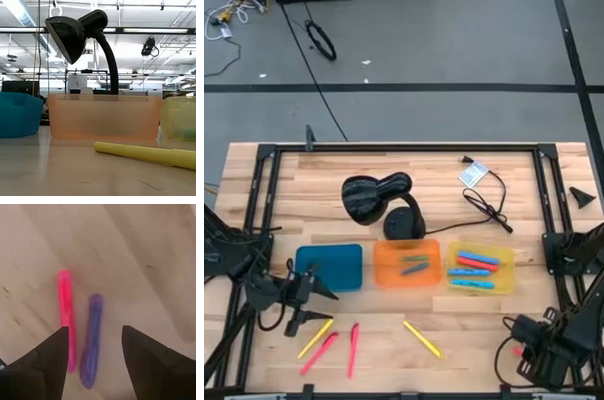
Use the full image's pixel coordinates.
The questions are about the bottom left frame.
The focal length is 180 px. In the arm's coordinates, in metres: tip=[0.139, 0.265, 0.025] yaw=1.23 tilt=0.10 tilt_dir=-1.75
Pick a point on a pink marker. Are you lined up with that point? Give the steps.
Pink marker: at (66, 315)
Where the gripper would land: (97, 310)
Error right in the picture ~ -0.025 m
Error up in the picture ~ -0.004 m
Picture right, in the arm's axes = (cos(yaw), sin(yaw)) = (cos(1.23), sin(1.23)) = (0.334, 0.942)
Picture up, in the arm's axes = (-sin(yaw), cos(yaw)) = (-0.942, 0.334)
Move = error right * picture right + error up * picture up = -0.025 * (0.334, 0.942) + (-0.004) * (-0.942, 0.334) = (-0.005, -0.025) m
Target = tip + move = (0.139, 0.265) + (-0.005, -0.025) = (0.134, 0.240) m
Distance to move = sqrt((-0.005)**2 + (-0.025)**2) = 0.025 m
Lined up (within 0.02 m)? 0.025 >= 0.02, so no
